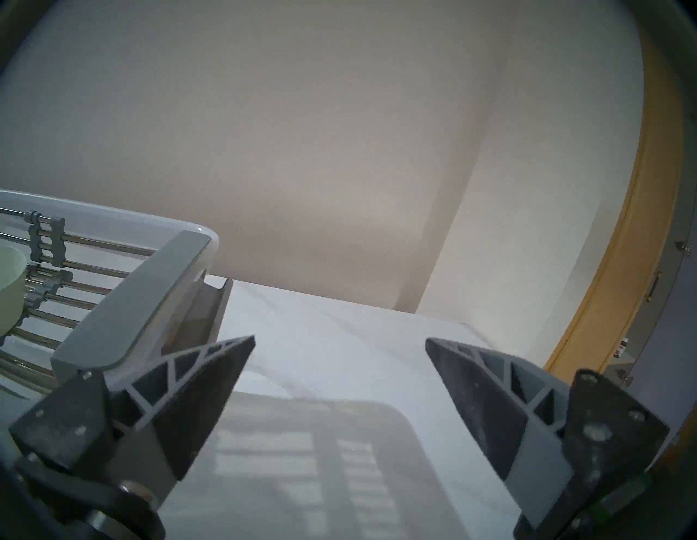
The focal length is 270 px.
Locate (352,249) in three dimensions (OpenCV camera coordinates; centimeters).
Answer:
(3.2, -7.0, 103.3)

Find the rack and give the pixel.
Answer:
(143, 294)

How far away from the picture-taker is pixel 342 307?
0.756 meters

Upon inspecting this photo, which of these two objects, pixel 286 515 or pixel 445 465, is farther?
pixel 445 465

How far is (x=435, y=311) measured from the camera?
3.501 feet

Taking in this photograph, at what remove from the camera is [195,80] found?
71.9 centimetres

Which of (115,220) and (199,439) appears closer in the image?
(199,439)

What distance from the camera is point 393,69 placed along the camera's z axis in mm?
815

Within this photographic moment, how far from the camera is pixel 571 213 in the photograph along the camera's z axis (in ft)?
1.988

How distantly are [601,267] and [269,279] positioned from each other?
41.89 inches

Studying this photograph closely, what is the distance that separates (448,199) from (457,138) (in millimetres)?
234

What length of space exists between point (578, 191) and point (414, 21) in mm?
756

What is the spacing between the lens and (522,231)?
2.455 feet

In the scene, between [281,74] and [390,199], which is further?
[390,199]

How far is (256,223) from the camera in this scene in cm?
92.8

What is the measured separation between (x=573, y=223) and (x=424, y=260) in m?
0.575

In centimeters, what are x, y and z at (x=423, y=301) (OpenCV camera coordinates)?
(34.9, 15.2, 115.9)

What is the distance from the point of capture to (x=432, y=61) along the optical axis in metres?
0.826
